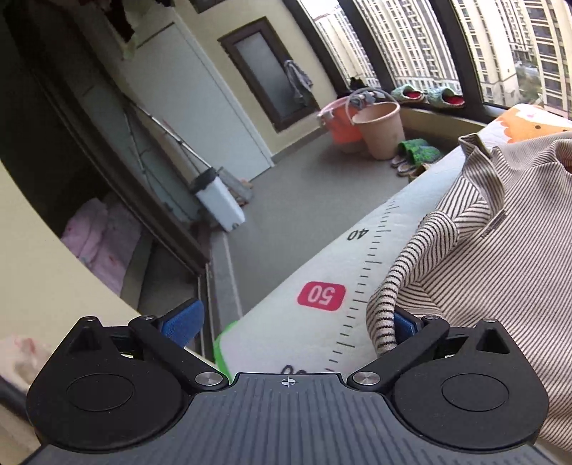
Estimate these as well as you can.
Q: Looking at this photo, what's the depth of the white mat @ (x=322, y=265), in m? A rough figure will do. Leave out the unit.
A: 0.3
Q: How far are pixel (x=117, y=211) and the red tag @ (x=322, y=296) from each other, in m? A rough figure will do. Leave out the unit.
A: 2.0
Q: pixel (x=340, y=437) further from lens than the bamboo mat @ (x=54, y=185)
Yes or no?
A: not visible
Q: Which one is more distant from the lens: pixel (x=336, y=87) or pixel (x=336, y=379)?
A: pixel (x=336, y=87)
